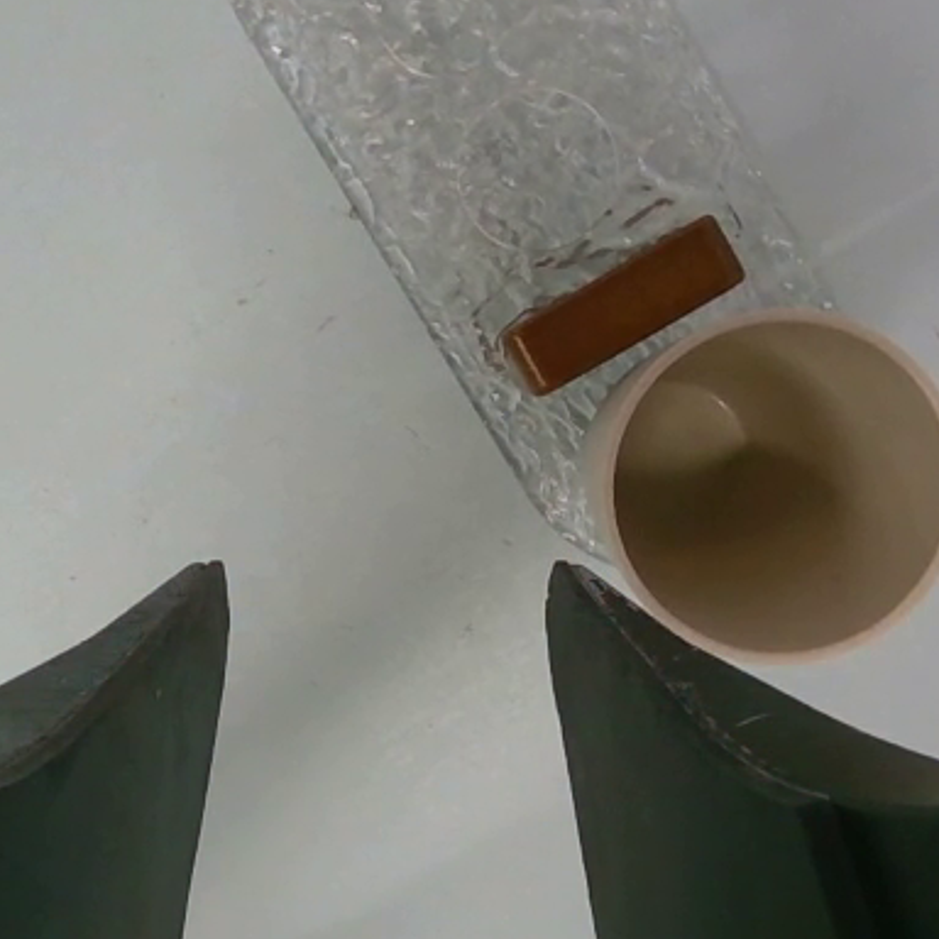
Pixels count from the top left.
Along the tool axis, the tan paper cup at pixel 786,492 sits beyond the tool tip by 9.1 cm.
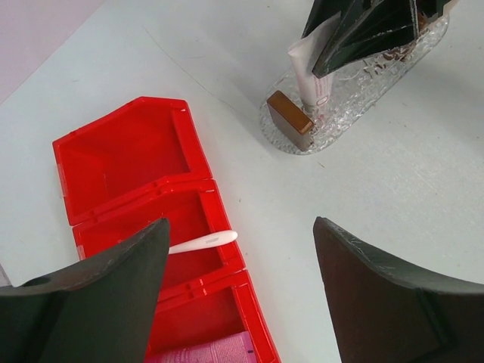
Along the tool axis, the red bin at pixel 121,159 sits beyond the tool tip by 23.3 cm.
